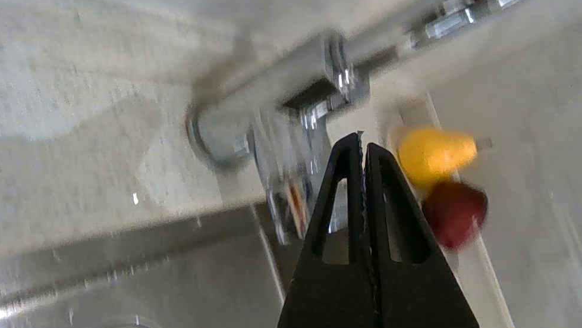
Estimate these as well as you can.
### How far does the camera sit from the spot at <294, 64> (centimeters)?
It's about 22 cm away.

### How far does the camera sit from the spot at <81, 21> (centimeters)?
It's about 20 cm away.

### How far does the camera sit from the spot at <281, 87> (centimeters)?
It's about 23 cm away.

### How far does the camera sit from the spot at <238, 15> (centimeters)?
It's about 24 cm away.

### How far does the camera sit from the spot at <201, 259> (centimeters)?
It's about 49 cm away.

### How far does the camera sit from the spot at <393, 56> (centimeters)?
It's about 19 cm away.

